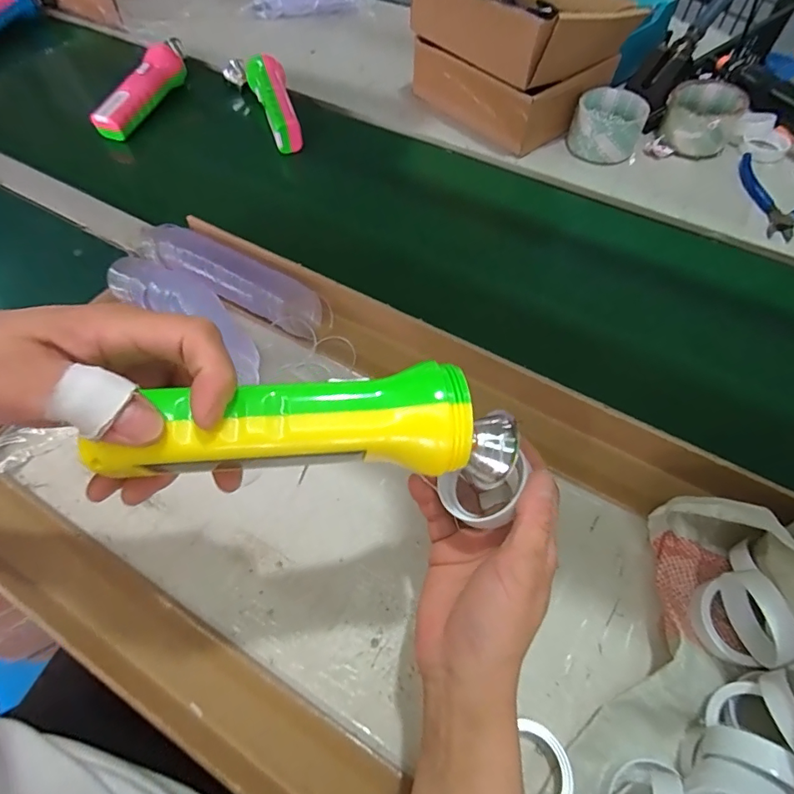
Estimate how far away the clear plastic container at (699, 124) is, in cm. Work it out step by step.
Opposite edges: (665, 109), (748, 109)
True size ~ 10.3 cm
Size in pixels = 748 - 665 = 83 px
Focal length ~ 480 px
Distance = focal length * true size / size in pixels = 480 * 10.3 / 83 = 59.6 cm
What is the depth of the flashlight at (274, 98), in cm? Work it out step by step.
Opposite edges: (258, 54), (287, 154)
True size ~ 14.1 cm
Size in pixels = sqrt((287 - 258)**2 + (154 - 54)**2) = 104 px
Distance = focal length * true size / size in pixels = 480 * 14.1 / 104 = 65.1 cm
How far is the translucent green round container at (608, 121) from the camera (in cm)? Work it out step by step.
Opposite edges: (620, 88), (591, 163)
True size ~ 10.1 cm
Size in pixels = sqrt((620 - 591)**2 + (163 - 88)**2) = 80 px
Distance = focal length * true size / size in pixels = 480 * 10.1 / 80 = 60.6 cm
